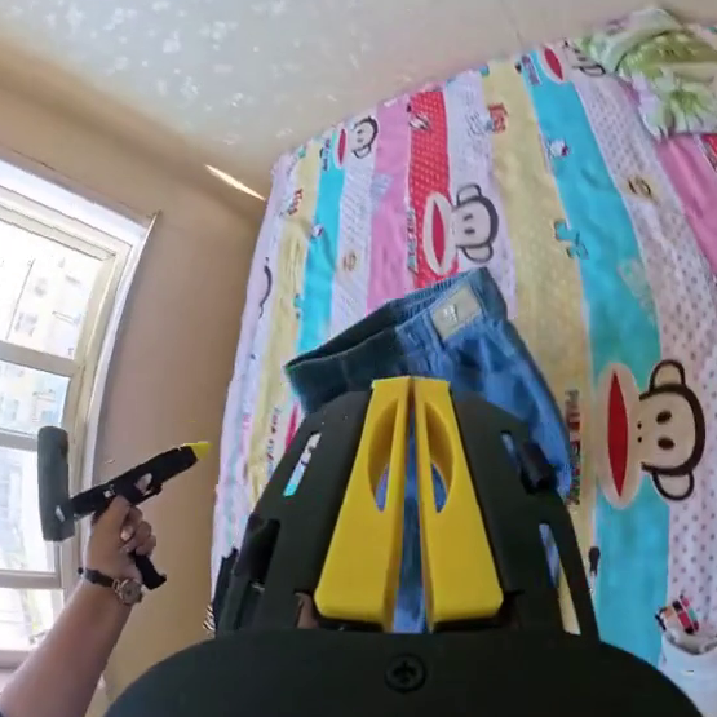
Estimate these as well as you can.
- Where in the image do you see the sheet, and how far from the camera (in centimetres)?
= x=689, y=278, 44.4 cm
